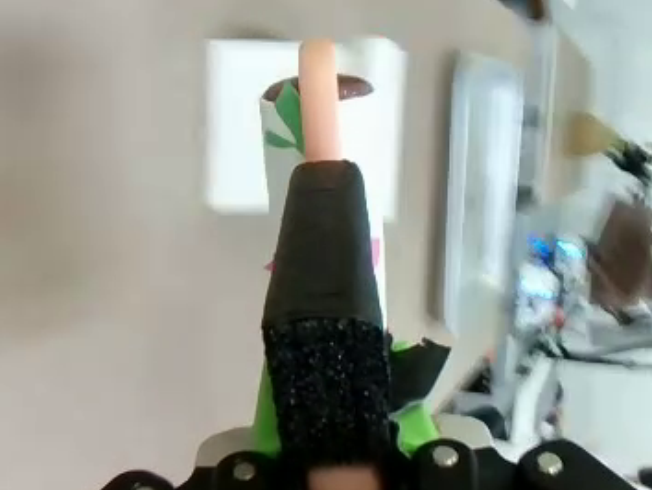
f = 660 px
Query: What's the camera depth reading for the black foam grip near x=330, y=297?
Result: Roughly 10.6 cm.
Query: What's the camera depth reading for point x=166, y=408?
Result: Roughly 39.9 cm.
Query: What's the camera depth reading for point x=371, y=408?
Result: Roughly 10.6 cm.
